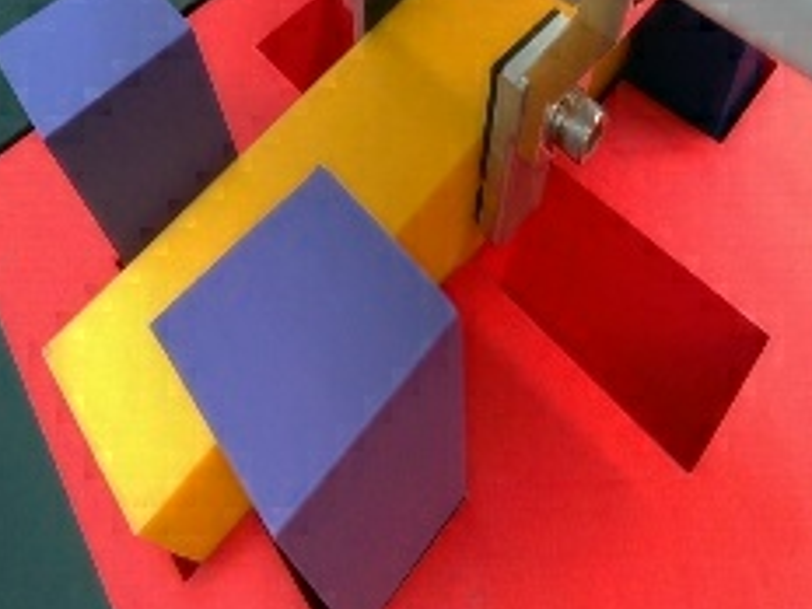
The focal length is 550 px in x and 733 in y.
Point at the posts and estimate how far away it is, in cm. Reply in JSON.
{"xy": [323, 369], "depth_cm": 6.9}
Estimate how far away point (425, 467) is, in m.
0.085
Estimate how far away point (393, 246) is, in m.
0.077
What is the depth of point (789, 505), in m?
0.107
